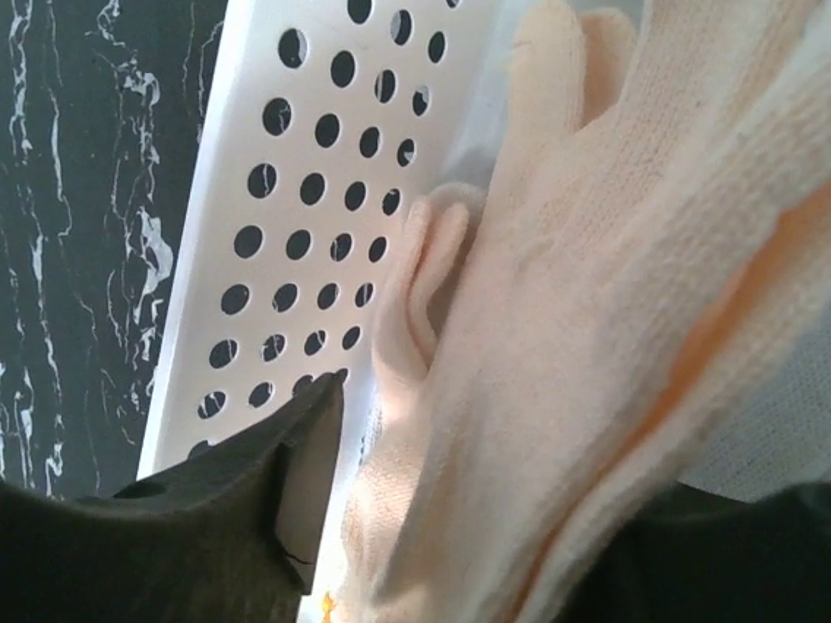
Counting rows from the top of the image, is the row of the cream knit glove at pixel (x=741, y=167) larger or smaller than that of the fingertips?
The row number is smaller for the cream knit glove at pixel (x=741, y=167).
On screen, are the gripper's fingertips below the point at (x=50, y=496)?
No.
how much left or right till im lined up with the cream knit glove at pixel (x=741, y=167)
0.039 m right, more or less.
